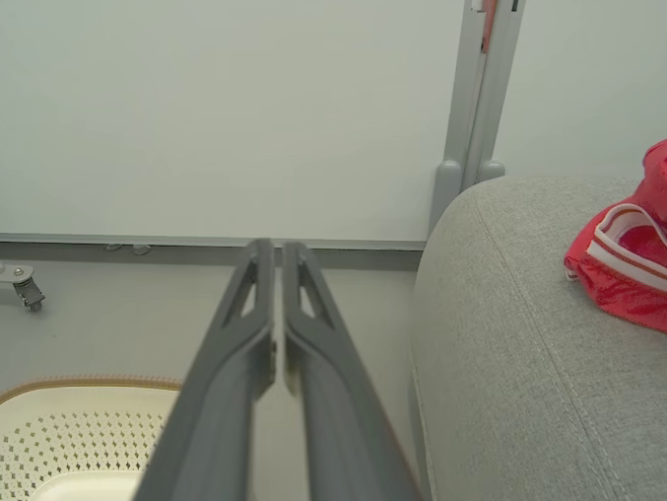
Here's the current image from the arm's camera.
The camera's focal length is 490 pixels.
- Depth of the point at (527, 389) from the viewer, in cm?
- About 33.8cm from the camera.
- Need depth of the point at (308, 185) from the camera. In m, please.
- Looks like 0.838m.
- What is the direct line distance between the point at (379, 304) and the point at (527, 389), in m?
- ~0.539m
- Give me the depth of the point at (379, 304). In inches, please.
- The point at (379, 304) sits about 34.4in away.
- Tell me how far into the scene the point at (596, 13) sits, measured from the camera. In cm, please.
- Maybe 69.6cm.
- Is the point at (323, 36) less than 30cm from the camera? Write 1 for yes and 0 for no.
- 0
